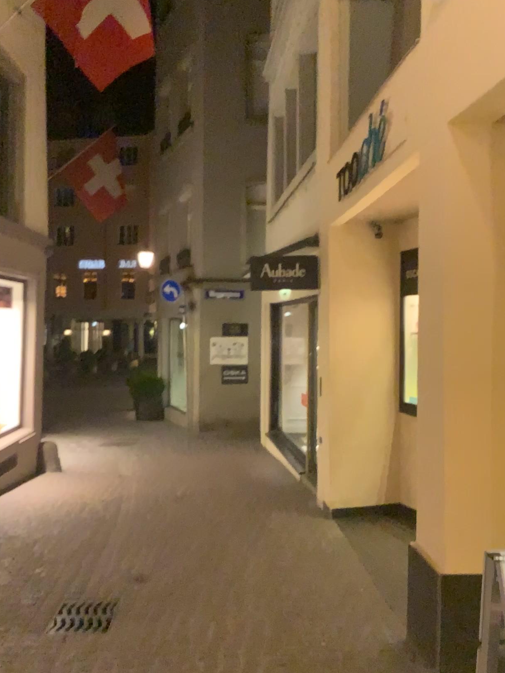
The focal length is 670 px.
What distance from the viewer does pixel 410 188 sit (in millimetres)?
4031

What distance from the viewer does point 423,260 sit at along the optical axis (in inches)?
131

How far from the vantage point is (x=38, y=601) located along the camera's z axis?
173 inches

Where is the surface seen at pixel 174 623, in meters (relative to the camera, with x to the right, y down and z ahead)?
(-0.46, 1.69, 3.97)

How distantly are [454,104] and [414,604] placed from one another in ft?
8.45

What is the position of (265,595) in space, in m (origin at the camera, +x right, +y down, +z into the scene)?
(0.08, 1.69, 4.40)

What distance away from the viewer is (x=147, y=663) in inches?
136

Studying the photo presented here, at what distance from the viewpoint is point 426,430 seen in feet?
11.2

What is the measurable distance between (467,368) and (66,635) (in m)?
2.69

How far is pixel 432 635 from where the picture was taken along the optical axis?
3.44 m

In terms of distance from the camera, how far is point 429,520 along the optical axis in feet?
11.3

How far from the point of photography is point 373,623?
3.90 m

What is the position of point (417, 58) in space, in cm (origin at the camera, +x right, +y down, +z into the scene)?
(92, -156, 370)

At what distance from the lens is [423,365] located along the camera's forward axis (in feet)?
11.0
